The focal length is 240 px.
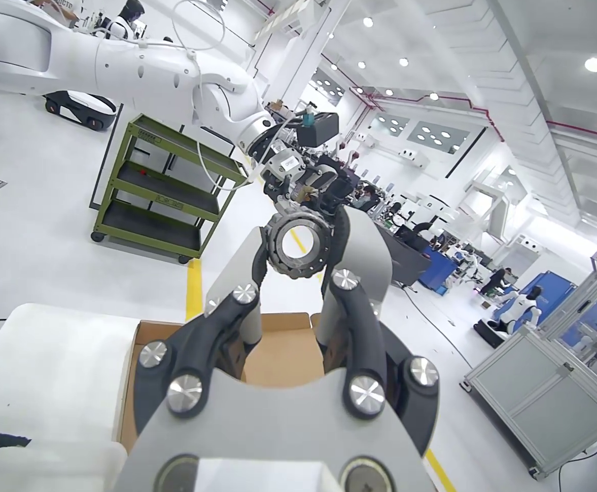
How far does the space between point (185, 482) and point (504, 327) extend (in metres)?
5.48

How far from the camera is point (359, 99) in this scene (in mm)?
6933

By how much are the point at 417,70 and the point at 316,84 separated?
2.70 meters

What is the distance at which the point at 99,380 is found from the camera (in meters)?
0.42

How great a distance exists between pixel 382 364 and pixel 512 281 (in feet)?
23.31

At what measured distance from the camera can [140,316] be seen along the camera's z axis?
1214mm

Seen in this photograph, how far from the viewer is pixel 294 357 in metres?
0.59

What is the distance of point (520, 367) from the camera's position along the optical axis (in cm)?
209.2

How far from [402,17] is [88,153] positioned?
569.4cm

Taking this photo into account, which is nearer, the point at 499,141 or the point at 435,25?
the point at 435,25

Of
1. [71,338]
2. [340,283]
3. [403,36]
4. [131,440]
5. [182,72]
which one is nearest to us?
[340,283]

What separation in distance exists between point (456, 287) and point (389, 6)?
6.06m

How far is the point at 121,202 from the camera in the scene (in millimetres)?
1554

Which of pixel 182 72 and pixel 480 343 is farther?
pixel 480 343

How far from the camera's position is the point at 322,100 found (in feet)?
22.42

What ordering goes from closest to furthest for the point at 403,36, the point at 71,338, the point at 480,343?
the point at 71,338 → the point at 480,343 → the point at 403,36

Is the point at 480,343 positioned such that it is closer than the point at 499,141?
Yes

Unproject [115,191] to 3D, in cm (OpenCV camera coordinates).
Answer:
(-119.5, -35.0, 148.2)

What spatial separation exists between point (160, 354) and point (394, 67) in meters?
7.70

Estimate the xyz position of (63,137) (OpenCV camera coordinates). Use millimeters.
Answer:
(-2253, -1033, 2053)

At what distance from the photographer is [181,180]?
1.59 metres

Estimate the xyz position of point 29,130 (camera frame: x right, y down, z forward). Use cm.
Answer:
(-238.0, -100.6, 182.4)

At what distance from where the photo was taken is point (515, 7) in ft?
9.29
